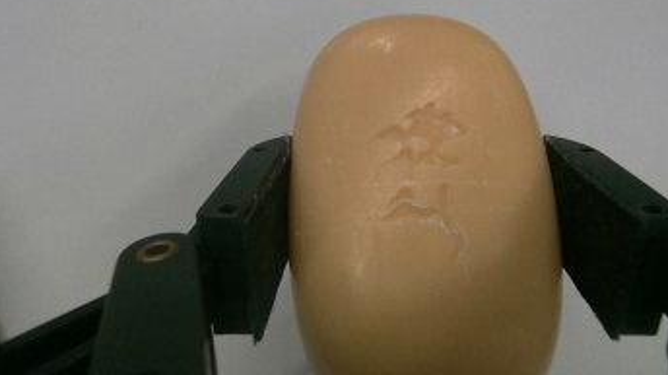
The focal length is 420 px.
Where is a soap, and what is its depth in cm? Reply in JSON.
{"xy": [426, 259], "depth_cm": 7.2}
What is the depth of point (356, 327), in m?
0.07
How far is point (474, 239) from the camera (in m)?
0.07
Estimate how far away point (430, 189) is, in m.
0.08
